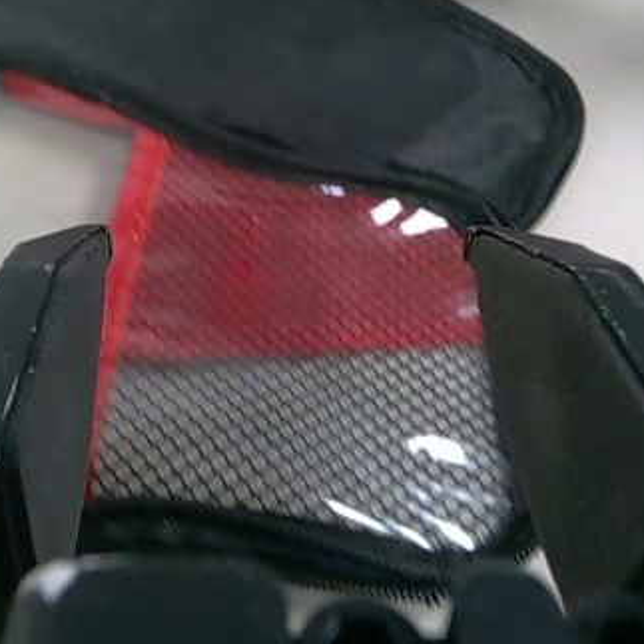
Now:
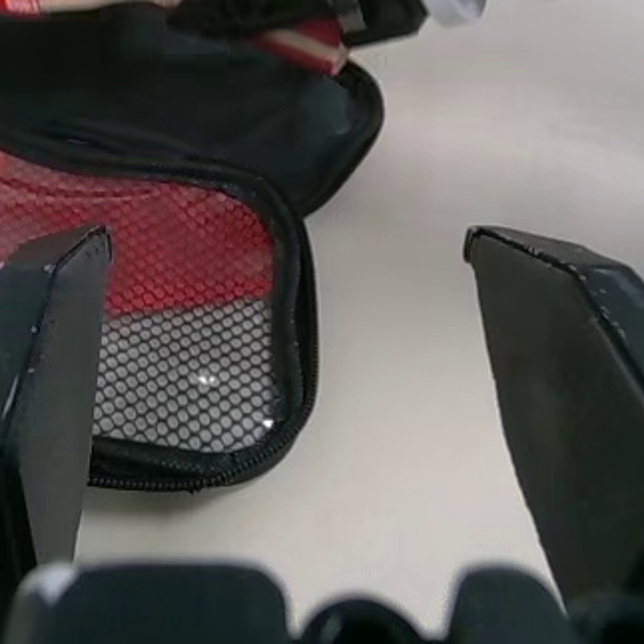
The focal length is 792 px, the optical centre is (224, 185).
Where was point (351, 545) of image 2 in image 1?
hidden
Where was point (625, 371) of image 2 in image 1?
on the gripper
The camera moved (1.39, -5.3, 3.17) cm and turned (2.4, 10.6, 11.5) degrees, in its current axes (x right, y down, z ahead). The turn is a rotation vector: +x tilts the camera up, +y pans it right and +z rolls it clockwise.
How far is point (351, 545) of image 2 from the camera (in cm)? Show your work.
Match in image 1: hidden, so can't triangulate
Depth by eye ≈ 20.0 cm
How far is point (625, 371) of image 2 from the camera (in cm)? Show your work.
Match in image 1: it moves with the camera, so can't triangulate
Depth by eye ≈ 6.7 cm
